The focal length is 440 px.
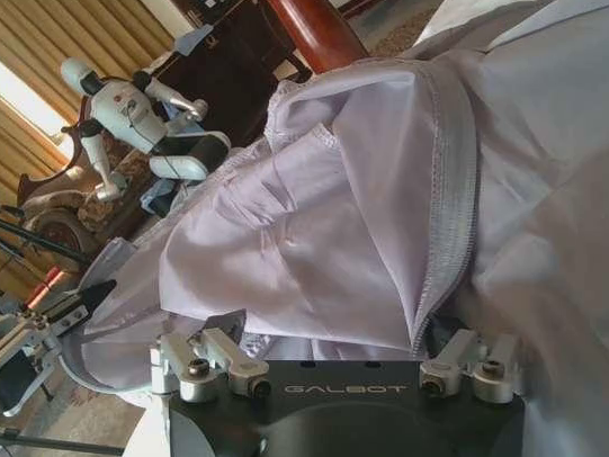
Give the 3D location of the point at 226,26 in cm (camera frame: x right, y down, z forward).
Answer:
(-57.6, -150.3, 323.8)

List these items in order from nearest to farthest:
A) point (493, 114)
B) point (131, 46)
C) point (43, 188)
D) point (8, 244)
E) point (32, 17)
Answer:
point (493, 114)
point (8, 244)
point (43, 188)
point (32, 17)
point (131, 46)

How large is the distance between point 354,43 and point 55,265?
354.3 cm

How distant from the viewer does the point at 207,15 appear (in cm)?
327.2

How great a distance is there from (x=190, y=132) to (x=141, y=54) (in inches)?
112.38

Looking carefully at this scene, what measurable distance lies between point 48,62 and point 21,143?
2.859 ft

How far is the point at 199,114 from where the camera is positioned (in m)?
2.58

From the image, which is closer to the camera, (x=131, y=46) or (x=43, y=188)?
(x=43, y=188)

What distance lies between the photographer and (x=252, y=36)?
3.50 m

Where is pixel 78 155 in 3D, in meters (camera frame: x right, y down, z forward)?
(-2.003, -0.644, 3.887)

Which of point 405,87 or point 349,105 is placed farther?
point 349,105

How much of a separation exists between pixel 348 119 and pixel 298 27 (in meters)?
0.58

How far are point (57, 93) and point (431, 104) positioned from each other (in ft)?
16.51

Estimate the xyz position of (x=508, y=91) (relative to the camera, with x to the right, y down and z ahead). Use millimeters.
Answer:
(93, -63, 198)

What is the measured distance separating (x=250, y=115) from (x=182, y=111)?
1043 millimetres

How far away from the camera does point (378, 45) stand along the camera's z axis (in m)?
3.02

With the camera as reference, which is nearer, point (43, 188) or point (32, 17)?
point (43, 188)

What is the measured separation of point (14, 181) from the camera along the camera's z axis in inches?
160.50

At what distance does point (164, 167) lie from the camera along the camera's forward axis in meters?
2.40

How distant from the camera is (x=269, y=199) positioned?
262mm

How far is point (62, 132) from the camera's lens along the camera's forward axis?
4.30 m

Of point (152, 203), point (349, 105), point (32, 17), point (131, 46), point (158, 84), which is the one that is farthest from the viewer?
point (131, 46)

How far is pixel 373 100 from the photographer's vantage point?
22.6cm
